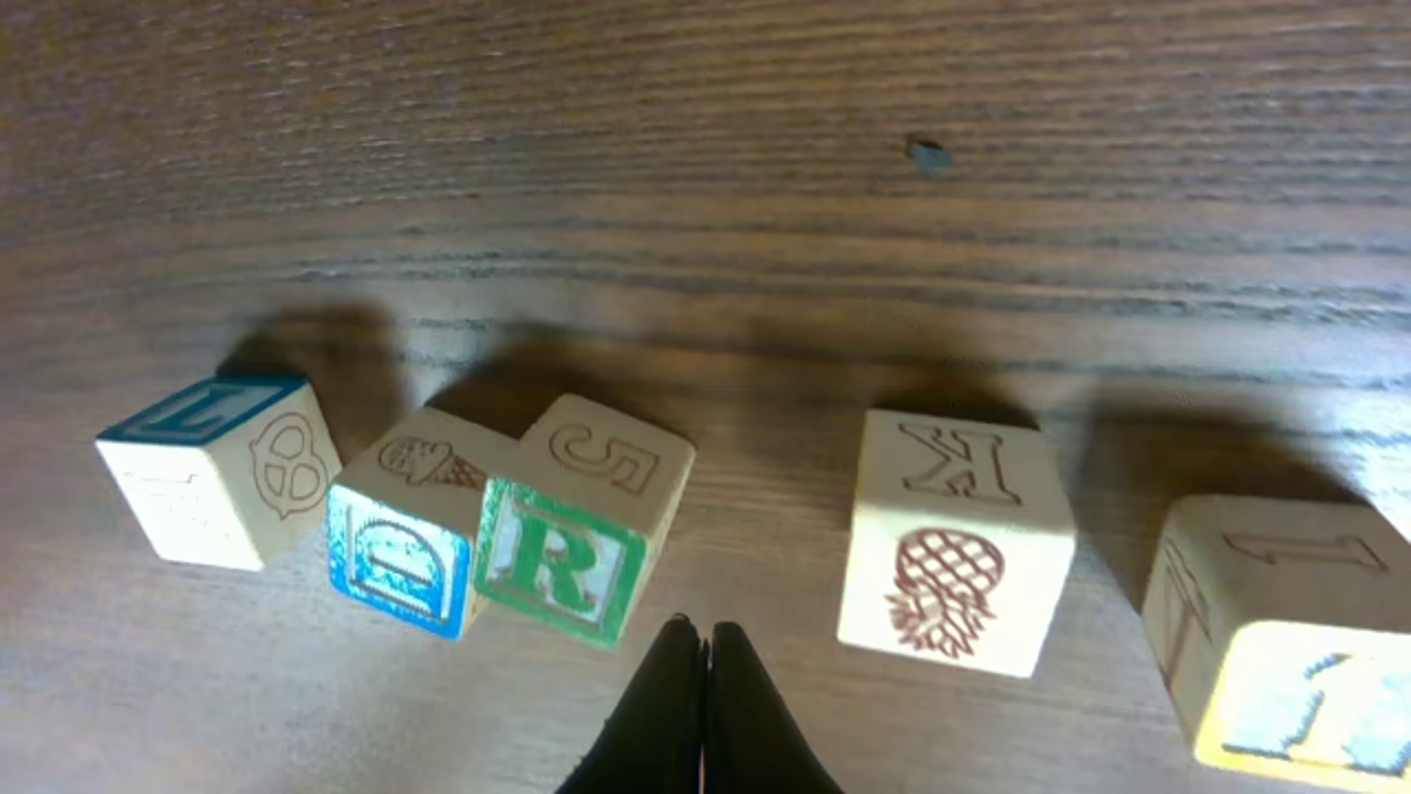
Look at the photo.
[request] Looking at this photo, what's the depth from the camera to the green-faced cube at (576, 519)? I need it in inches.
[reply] 4.7 inches.
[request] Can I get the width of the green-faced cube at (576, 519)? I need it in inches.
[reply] 1.2 inches.
